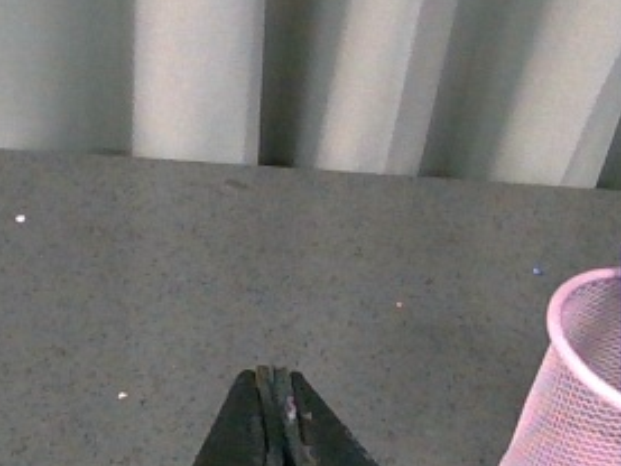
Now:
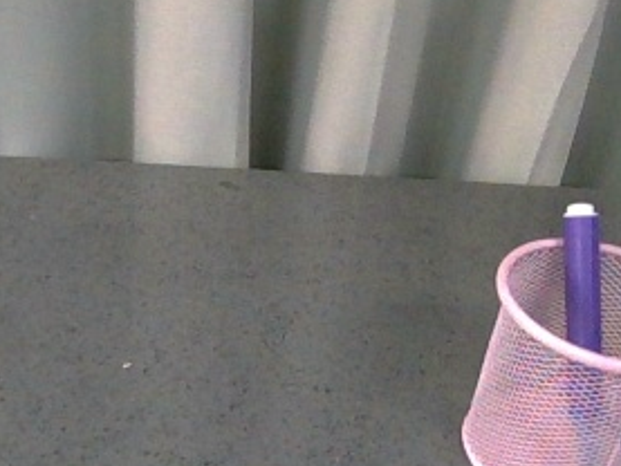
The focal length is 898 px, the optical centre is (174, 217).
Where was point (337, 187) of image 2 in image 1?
[354, 187]
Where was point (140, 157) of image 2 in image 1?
[139, 151]
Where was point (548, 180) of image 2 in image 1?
[583, 181]
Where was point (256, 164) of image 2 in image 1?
[266, 160]
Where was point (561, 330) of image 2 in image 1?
[616, 376]
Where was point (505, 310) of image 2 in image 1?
[555, 352]
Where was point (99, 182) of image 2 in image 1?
[95, 180]
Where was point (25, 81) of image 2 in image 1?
[15, 69]
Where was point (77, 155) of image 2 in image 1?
[71, 149]
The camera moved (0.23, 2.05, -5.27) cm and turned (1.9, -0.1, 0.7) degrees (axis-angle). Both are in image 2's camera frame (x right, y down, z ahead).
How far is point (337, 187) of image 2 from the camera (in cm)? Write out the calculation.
Match in image 1: (354, 187)
Lens distortion: small
Without the rotation = (354, 187) rotated by (-1.9, 0.1, -0.7) degrees = (355, 215)
Shift in y = 215 - 187 = 28 px
Pixels from centre = 215 - 217 = -2 px
Depth = (focal length * move down - pixels from centre * move ahead) / shift = (898 * 2.05 - (-2) * (-5.27)) / 28 = (1840.9 - 10.54) / 28 = 1830.36 / 28 = 65.4 cm
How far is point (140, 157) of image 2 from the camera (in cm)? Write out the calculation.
Match in image 1: (139, 151)
Lens distortion: small
Without the rotation = (139, 151) rotated by (-1.9, 0.1, -0.7) degrees = (140, 181)
Shift in y = 181 - 157 = 24 px
Pixels from centre = 181 - 217 = -36 px
Depth = (focal length * move down - pixels from centre * move ahead) / shift = (898 * 2.05 - (-36) * (-5.27)) / 24 = (1840.9 - 189.72) / 24 = 1651.18 / 24 = 68.8 cm
